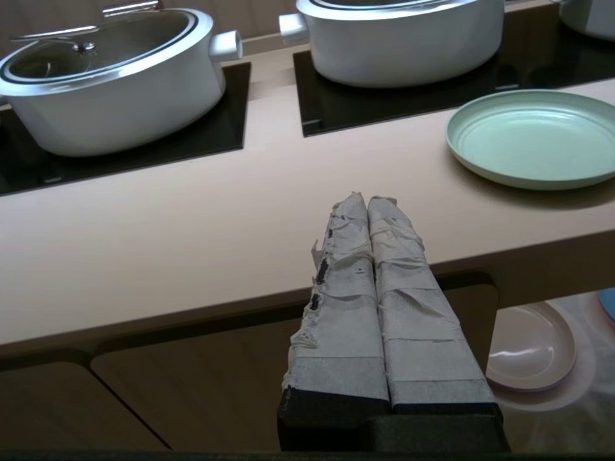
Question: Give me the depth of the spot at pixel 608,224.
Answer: Estimated at 347 mm.

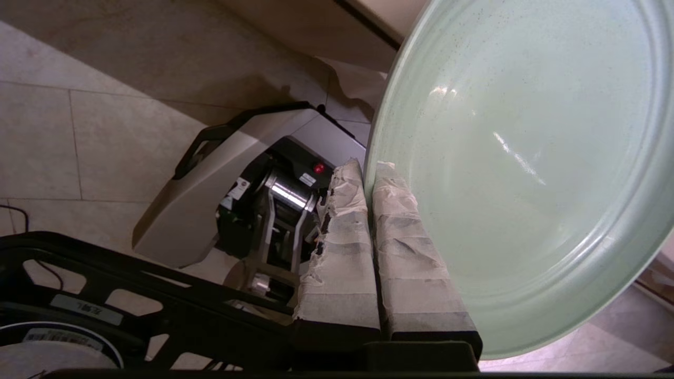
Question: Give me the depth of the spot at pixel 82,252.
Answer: Estimated at 247 mm.

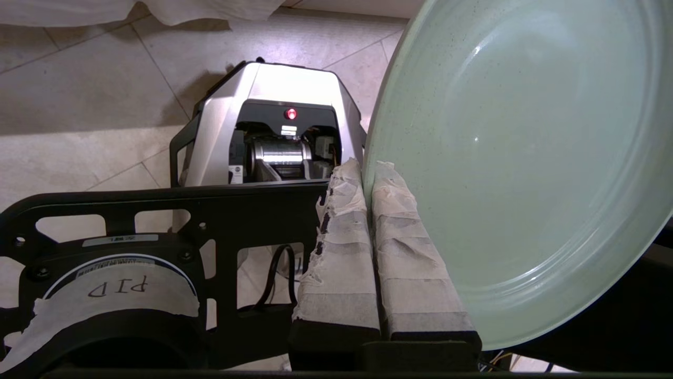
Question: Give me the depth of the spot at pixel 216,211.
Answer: Estimated at 260 mm.

